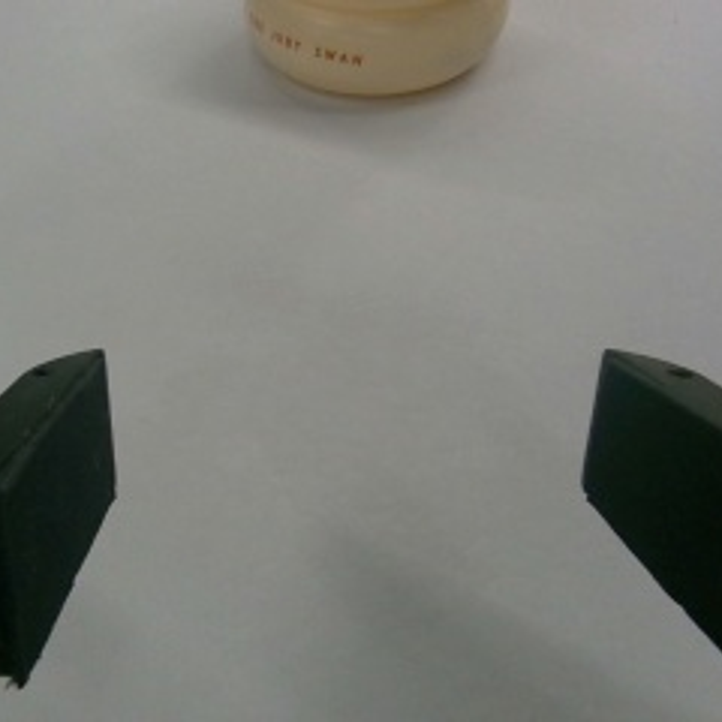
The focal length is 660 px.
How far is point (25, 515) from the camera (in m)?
0.070
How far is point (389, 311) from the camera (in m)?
0.188
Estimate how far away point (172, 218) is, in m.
0.215
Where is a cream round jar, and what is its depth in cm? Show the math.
Location: (353, 46)
Endpoints: (260, 48), (485, 48)
Apparent size = 485 − 260 = 225 px
Physical size ≈ 8.3 cm
Depth = focal length × physical size ÷ apparent size = 660 × 8.3 ÷ 225 = 24.3 cm
